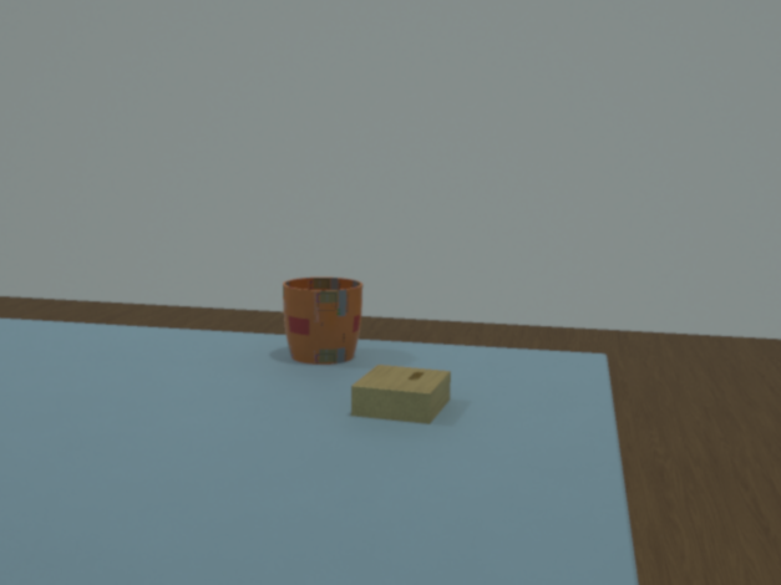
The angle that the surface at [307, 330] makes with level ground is 84°.
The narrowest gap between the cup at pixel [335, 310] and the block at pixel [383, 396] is 8.8 cm.
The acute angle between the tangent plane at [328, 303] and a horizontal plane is 89°.
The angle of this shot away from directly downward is 80°.
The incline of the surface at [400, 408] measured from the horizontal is 90°.
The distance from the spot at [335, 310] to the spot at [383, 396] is 15.4 cm.
